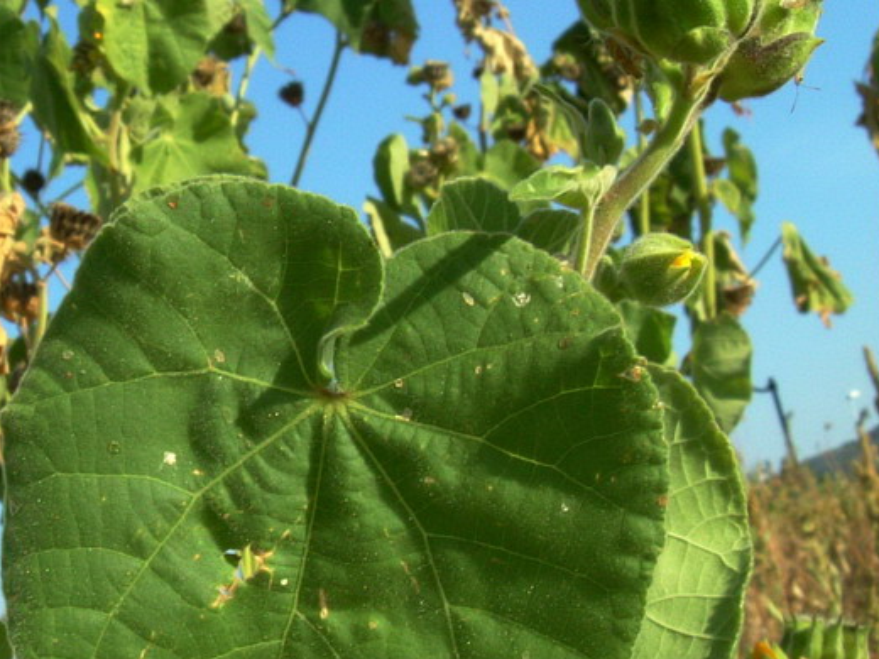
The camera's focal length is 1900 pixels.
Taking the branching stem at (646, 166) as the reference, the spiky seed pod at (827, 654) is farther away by 87 mm.
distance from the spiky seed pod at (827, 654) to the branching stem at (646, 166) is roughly 135 mm
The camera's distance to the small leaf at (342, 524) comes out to 311 mm.
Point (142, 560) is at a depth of 305 mm.
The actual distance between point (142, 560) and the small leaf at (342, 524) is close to 33 mm.
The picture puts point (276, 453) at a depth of 312 mm.
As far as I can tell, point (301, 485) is 311 mm from the camera.
